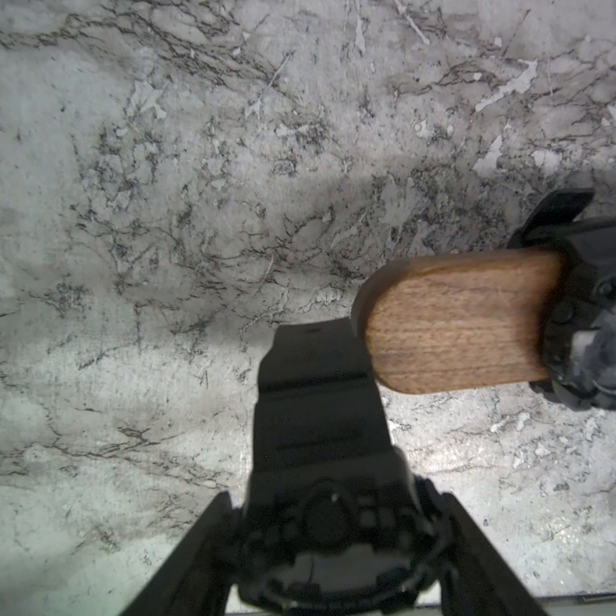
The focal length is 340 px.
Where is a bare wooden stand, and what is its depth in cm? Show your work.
Position in the image: (445, 315)
Edge pixels: (454, 254), (466, 388)
Size in the image = √((466 - 454)² + (388 - 254)²) = 135 px
True size ≈ 4.9 cm
Distance from the camera = focal length · true size / size in the image = 340 · 4.9 / 135 = 12.3 cm
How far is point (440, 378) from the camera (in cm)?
13.3
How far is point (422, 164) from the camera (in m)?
0.205
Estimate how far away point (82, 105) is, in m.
0.185
